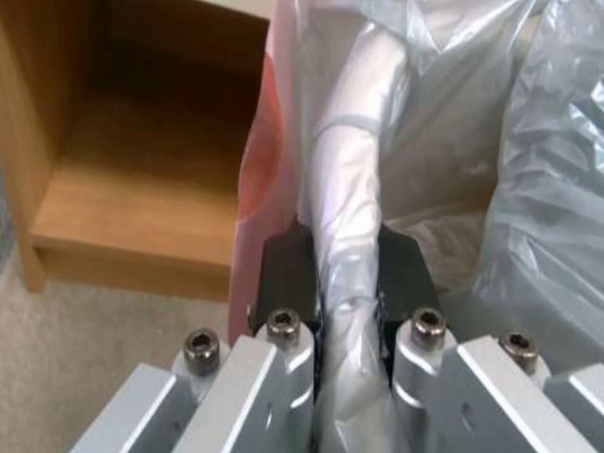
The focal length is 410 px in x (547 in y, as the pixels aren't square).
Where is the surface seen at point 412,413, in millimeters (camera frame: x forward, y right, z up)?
(93, 25, -32)

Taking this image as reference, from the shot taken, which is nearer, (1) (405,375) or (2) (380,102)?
(1) (405,375)

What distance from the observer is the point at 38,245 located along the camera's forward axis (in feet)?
1.27

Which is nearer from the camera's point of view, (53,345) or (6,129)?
(6,129)

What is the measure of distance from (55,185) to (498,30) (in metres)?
0.43

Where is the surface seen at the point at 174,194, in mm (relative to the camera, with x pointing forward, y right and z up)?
(458, -143, 27)

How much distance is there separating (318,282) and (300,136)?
45mm

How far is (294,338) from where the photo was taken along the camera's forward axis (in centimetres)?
9.1

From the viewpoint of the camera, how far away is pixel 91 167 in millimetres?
444

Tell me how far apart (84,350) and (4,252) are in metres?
0.13

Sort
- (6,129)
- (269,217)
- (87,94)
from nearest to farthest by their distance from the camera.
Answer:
(269,217), (6,129), (87,94)

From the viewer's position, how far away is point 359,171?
11.4cm

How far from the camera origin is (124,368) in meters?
0.41

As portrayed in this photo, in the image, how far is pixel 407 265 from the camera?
0.11 m

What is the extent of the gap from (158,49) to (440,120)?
54.8 centimetres

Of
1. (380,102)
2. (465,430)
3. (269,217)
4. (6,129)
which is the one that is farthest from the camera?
(6,129)

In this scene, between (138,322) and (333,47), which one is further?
(138,322)

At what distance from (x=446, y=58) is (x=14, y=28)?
0.33 metres

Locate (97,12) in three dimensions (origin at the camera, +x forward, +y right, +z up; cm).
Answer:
(50.7, -25.8, 20.2)

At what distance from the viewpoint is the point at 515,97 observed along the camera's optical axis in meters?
0.14

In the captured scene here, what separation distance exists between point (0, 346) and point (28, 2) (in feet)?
0.79

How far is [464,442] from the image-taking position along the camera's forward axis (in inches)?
3.21

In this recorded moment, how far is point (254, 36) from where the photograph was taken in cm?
59.9
